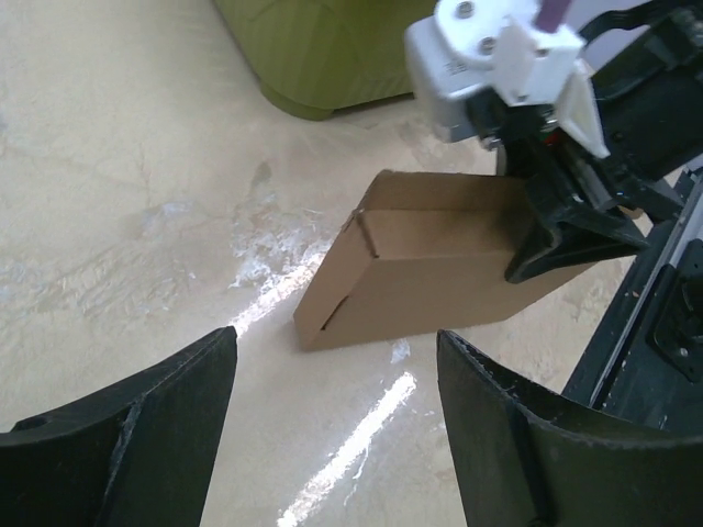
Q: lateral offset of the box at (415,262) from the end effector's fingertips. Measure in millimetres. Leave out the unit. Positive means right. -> 38
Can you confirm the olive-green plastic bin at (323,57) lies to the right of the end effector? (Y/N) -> N
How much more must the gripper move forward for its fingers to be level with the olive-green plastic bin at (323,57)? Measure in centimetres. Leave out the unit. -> 25.6
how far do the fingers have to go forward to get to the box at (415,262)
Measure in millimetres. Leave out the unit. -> 67
